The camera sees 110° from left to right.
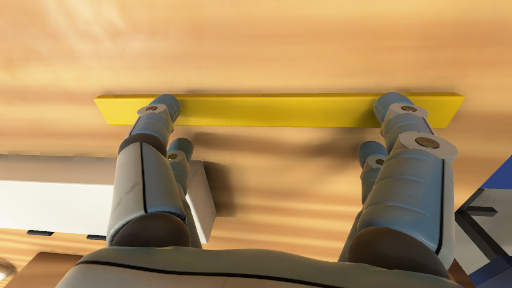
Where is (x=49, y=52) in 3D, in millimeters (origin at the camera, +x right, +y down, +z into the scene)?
(-150, -66, 131)

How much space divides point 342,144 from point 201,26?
0.447 feet

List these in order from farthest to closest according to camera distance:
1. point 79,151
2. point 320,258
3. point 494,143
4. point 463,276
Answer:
point 463,276
point 320,258
point 79,151
point 494,143

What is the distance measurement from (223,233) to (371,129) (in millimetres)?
226

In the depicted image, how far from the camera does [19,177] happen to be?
167 mm

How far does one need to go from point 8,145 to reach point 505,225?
2.46 m

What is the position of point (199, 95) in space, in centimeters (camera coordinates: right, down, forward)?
(-4.2, -3.6, 13.4)

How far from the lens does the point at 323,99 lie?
122 millimetres

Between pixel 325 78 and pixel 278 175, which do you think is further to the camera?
pixel 278 175

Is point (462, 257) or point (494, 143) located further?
point (462, 257)

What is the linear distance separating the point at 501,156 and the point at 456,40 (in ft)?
0.38

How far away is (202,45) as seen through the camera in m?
0.12

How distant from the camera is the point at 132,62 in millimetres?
129

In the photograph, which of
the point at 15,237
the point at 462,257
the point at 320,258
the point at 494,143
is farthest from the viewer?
the point at 462,257

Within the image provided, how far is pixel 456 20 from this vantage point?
10.0cm

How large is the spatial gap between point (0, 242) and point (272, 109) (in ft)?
1.99

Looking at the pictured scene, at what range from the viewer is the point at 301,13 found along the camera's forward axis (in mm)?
104

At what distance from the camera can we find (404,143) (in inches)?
2.67

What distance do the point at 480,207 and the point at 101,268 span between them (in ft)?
6.23

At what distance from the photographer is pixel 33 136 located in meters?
0.18

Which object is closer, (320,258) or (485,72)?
(485,72)

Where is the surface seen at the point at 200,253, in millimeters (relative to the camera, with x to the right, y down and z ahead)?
(-12, 24, 39)

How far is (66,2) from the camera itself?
0.11m
